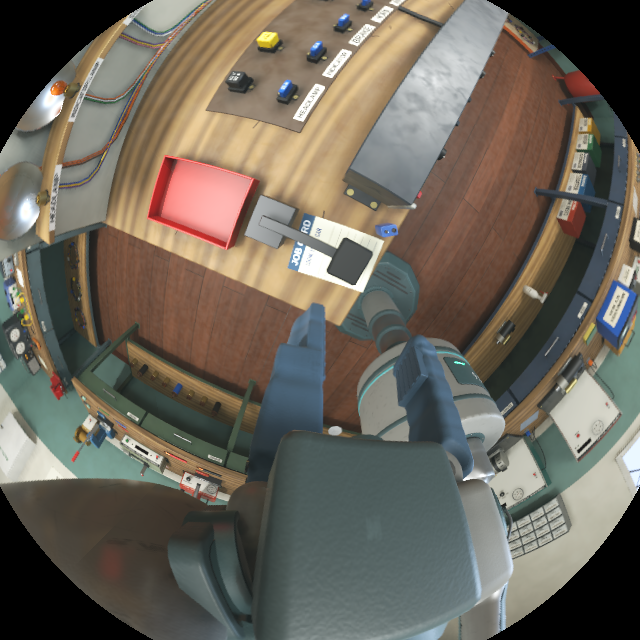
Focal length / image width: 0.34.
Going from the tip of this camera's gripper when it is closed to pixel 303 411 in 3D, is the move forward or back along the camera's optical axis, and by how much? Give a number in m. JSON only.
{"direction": "back", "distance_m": 0.087}

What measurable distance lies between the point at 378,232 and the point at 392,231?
32 mm

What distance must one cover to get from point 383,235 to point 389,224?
0.96 inches

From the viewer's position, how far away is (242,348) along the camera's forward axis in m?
1.50

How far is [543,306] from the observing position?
1087 mm

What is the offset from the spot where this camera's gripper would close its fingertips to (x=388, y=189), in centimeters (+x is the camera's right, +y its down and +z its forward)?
(8.2, -15.9, 6.7)

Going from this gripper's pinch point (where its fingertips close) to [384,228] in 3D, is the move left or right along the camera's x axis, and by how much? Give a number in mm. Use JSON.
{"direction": "right", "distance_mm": 100}

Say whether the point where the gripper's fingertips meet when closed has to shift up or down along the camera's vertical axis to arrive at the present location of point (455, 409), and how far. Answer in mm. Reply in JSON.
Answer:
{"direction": "down", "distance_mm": 40}

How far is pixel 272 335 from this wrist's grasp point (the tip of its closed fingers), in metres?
1.33

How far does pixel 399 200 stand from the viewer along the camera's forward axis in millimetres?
234

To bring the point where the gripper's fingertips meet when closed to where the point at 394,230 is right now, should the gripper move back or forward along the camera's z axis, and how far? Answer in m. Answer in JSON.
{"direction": "forward", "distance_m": 0.155}

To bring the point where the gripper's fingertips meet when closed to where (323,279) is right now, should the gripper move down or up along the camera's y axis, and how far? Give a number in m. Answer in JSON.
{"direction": "up", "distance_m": 0.079}

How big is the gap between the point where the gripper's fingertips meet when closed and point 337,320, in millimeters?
288

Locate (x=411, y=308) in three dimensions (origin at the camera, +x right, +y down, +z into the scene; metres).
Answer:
(0.492, -0.062, 1.099)

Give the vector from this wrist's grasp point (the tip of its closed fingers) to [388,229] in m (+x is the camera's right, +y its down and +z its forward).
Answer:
(0.106, -0.144, 0.155)

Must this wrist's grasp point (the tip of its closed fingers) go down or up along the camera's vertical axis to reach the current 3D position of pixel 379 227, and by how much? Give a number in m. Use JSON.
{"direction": "up", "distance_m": 0.151}

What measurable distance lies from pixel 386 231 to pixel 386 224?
0.083ft

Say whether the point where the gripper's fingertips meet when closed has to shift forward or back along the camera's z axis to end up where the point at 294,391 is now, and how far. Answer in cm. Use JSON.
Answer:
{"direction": "back", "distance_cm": 8.0}

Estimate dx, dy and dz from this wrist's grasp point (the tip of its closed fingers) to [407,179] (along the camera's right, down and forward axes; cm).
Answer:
(10.6, -17.3, 5.9)

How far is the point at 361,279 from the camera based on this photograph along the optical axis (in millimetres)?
393
